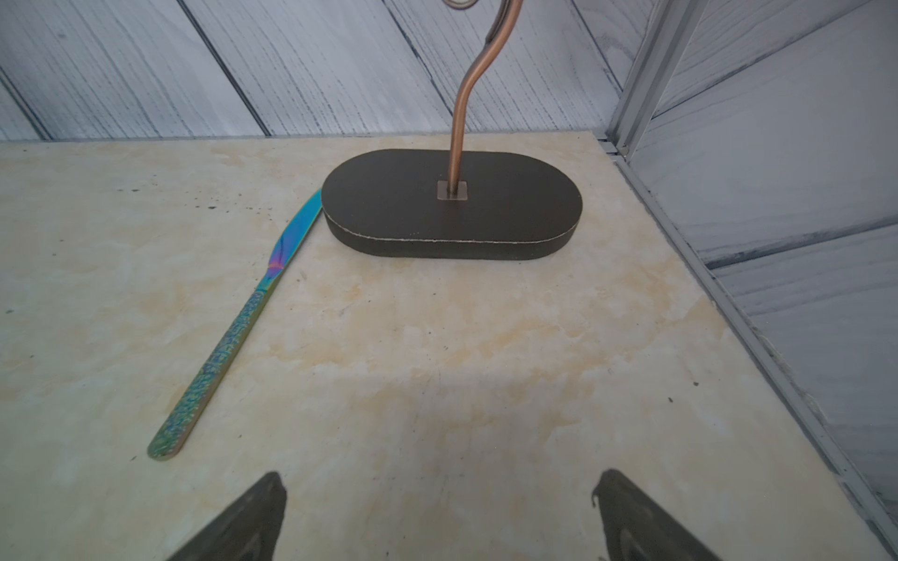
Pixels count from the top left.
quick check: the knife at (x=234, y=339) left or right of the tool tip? Left
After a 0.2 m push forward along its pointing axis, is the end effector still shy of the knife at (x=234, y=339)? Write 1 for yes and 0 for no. 0
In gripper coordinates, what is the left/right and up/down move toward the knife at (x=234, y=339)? 0.131 m to the left and 0.020 m down
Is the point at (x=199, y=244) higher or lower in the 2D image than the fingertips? Higher
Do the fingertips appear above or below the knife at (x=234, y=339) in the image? Below
